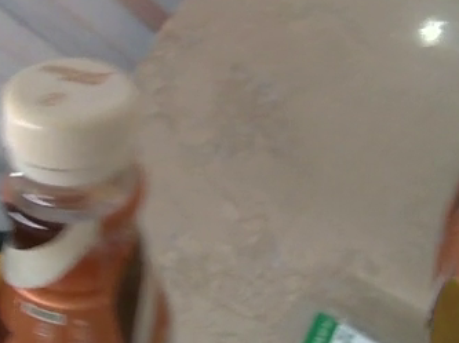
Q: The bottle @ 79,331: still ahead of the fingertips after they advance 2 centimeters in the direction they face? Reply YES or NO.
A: YES
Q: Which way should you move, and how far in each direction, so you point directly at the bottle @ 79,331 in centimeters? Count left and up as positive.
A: [2.4, -4.6]
